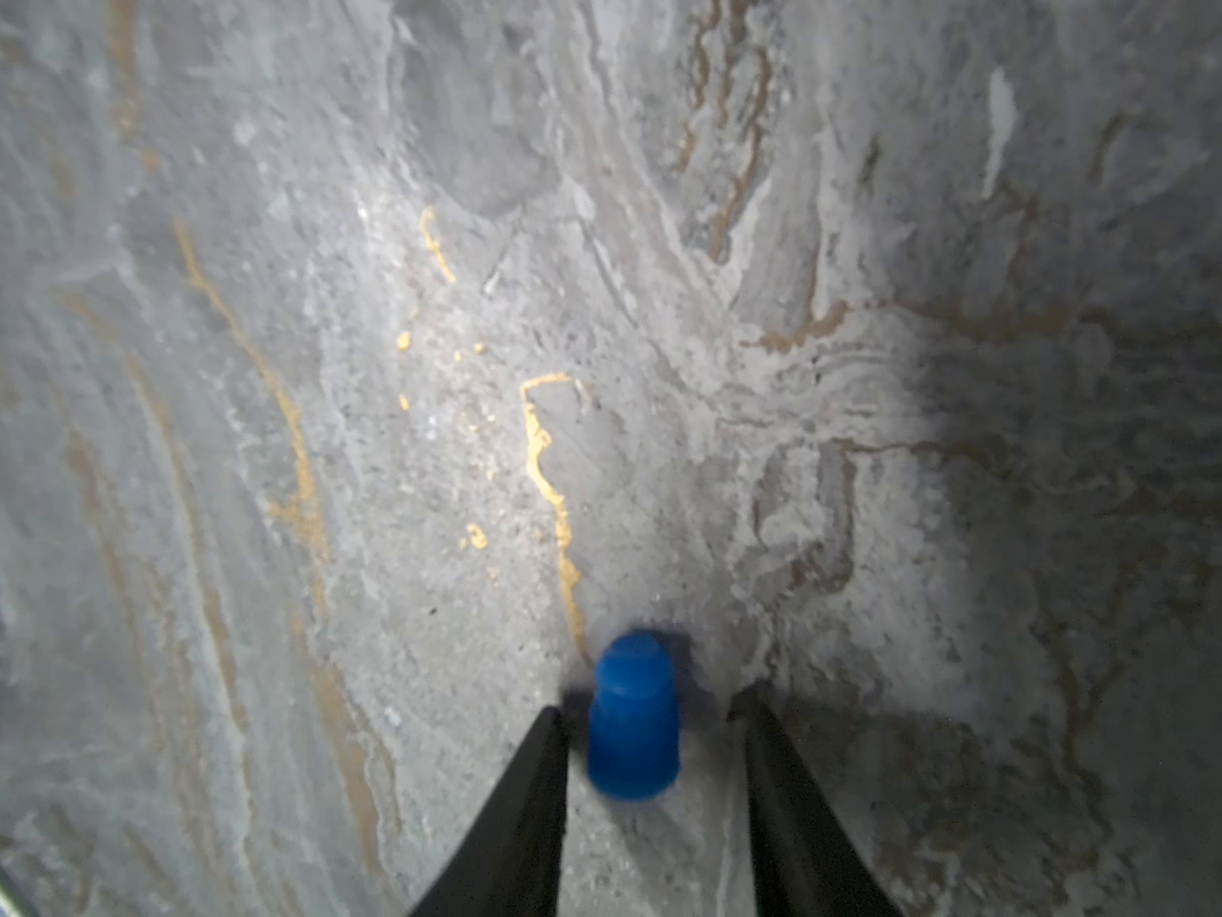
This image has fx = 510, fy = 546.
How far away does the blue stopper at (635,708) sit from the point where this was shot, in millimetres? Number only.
86
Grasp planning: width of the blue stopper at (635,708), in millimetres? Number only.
15
